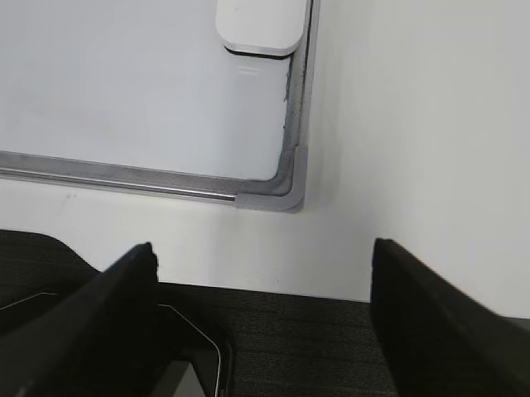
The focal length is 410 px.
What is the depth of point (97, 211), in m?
0.288
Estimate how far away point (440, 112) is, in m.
0.309
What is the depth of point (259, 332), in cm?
94.8
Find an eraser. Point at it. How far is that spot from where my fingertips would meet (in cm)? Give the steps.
Where the fingertips would meet: at (263, 268), depth ≈ 12.1 cm
Eraser: at (258, 25), depth ≈ 28.2 cm
Ahead = object depth − fingertip depth = 28.2 − 12.1 = 16.1 cm
Right of the fingertips ≈ -0.4 cm
Down from the fingertips ≈ -13.5 cm
Straight-line distance = √(ahead² + right² + down²) = √(16.1² + (-0.4)² + (-13.5)²) = 21.0 cm
